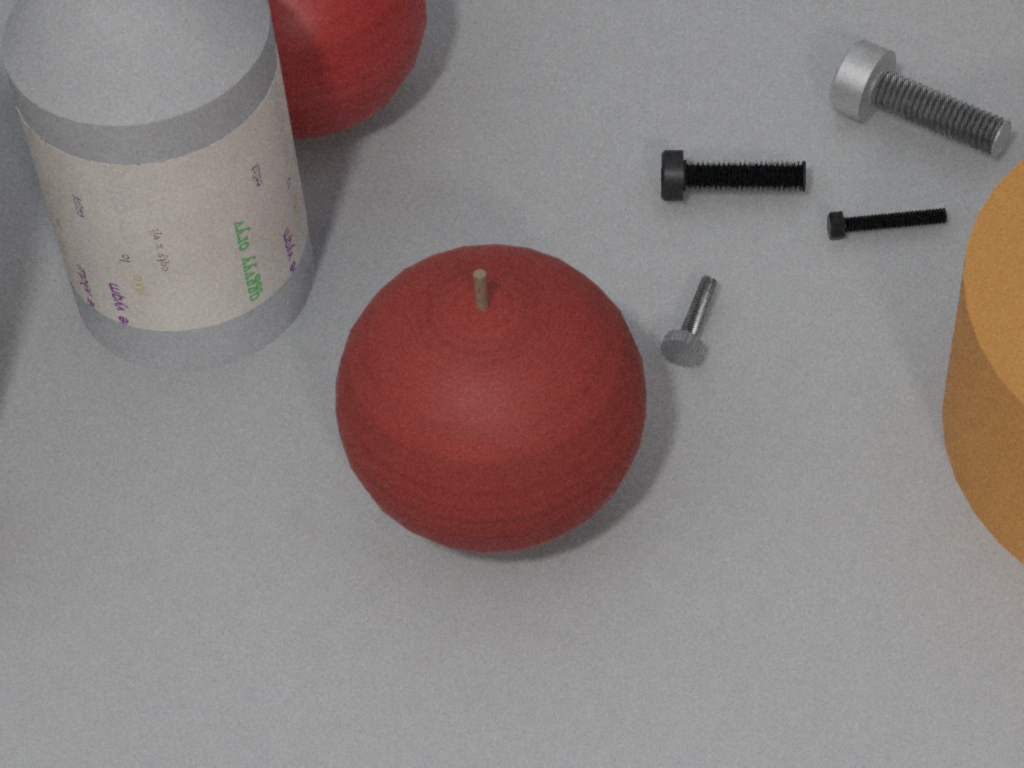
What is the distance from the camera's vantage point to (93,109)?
48.6 centimetres

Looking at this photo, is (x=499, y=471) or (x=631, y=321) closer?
(x=499, y=471)

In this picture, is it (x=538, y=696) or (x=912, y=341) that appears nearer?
(x=538, y=696)

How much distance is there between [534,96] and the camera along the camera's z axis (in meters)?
0.601

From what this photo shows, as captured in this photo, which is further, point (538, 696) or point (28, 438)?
point (28, 438)

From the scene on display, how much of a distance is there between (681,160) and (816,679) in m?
0.140

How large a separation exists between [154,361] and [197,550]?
5.3cm

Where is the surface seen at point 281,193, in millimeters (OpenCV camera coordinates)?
(-52, -43, 529)

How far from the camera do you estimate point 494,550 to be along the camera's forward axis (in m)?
0.493

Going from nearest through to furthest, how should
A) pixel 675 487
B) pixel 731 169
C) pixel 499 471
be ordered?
pixel 499 471
pixel 675 487
pixel 731 169

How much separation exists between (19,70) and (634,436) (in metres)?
0.150

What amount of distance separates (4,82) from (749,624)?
0.825 ft

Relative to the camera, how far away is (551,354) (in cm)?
47.4

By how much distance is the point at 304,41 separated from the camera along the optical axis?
55.1 centimetres

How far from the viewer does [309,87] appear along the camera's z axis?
21.95 inches

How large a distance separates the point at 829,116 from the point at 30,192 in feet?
0.661

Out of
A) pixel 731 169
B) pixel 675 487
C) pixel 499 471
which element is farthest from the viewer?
pixel 731 169

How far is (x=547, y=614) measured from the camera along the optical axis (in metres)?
0.504

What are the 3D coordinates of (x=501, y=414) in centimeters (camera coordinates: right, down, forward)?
(-0.2, 0.6, 47.0)

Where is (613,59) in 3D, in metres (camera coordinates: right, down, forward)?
(0.026, -0.084, 0.608)

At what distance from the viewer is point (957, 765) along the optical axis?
0.477 meters

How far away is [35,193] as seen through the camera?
58.8 centimetres

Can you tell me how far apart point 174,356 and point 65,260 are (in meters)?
0.033
